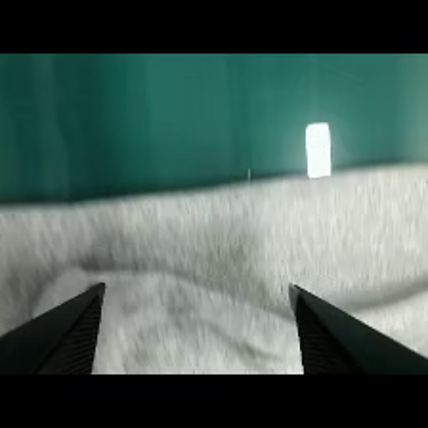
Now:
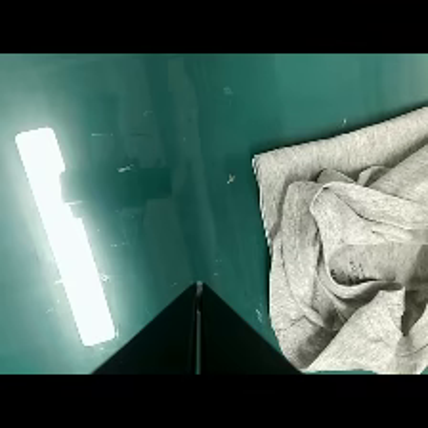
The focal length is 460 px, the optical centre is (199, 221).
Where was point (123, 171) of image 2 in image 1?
out of view
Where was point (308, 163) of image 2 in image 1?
[192, 226]
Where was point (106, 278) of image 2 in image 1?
out of view
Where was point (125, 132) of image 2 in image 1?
out of view
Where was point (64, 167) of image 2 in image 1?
out of view
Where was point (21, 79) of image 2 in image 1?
out of view
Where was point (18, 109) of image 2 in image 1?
out of view
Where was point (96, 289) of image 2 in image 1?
out of view
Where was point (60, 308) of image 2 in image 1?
out of view
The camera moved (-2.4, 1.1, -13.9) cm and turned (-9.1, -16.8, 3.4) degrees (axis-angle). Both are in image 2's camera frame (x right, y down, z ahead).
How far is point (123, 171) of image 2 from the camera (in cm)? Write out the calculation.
Same point in image 1: out of view, so can't triangulate
Depth ~ 33.0 cm
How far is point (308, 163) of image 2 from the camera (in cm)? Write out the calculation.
Same point in image 1: (192, 226)
Lens distortion: small
Without the rotation = (192, 226) rotated by (9.1, 16.8, -3.4) degrees = (329, 147)
Parallax in x = 329 - 308 = 21 px
Pixels from centre = 329 - 199 = 130 px
Depth = (focal length * move right - pixels from centre * move ahead) / parallax = (460 * (-2.4) - 130 * (-13.9)) / 21 = (-1104 - (-1807)) / 21 = 703 / 21 = 33.5 cm
